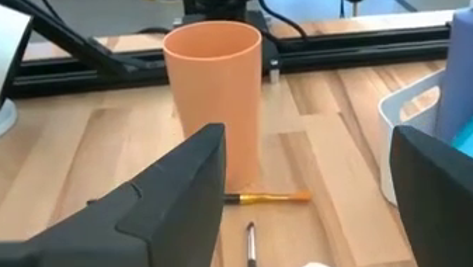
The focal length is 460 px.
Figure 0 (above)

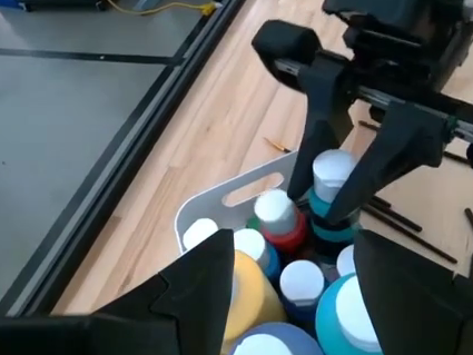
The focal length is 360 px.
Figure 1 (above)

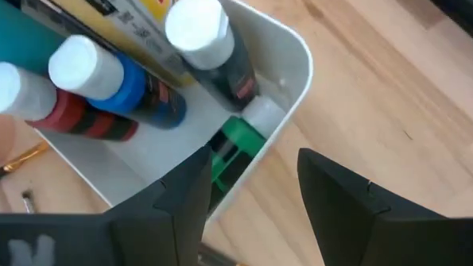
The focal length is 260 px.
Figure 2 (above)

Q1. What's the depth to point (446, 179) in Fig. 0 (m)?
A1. About 0.076 m from the camera.

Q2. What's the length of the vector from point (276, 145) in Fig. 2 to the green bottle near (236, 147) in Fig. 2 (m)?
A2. ~0.046 m

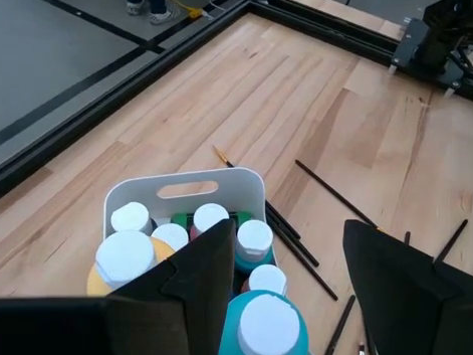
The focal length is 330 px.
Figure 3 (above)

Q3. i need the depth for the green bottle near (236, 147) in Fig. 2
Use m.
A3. 0.162 m, roughly.

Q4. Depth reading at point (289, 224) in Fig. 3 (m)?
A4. I'd estimate 0.363 m.

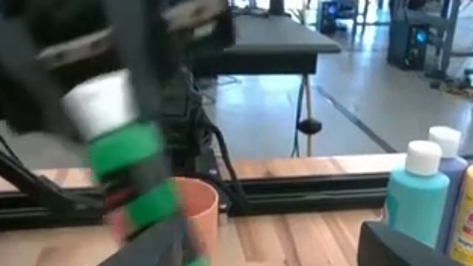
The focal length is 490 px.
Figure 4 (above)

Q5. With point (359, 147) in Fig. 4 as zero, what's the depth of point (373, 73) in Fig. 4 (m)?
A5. Roughly 1.909 m farther from the camera.

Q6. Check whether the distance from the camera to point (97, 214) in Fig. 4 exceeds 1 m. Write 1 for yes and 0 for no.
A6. 0

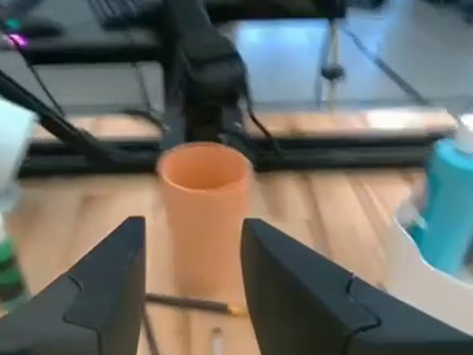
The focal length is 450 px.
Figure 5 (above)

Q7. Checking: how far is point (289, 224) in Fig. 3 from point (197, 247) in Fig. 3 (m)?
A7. Around 0.291 m, point to point.

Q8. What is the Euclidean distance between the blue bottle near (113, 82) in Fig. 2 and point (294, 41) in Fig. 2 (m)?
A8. Approximately 0.091 m.

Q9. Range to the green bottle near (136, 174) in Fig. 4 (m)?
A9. Roughly 0.196 m from the viewpoint.

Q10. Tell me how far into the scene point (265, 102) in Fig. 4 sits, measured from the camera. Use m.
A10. Close to 4.217 m.

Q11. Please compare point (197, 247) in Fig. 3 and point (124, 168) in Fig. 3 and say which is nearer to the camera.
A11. It looks like point (197, 247) in Fig. 3 is nearer.

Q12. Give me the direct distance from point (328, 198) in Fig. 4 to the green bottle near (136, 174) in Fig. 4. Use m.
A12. Approximately 0.486 m.

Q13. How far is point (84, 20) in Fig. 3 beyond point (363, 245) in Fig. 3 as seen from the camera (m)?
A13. 2.077 m.

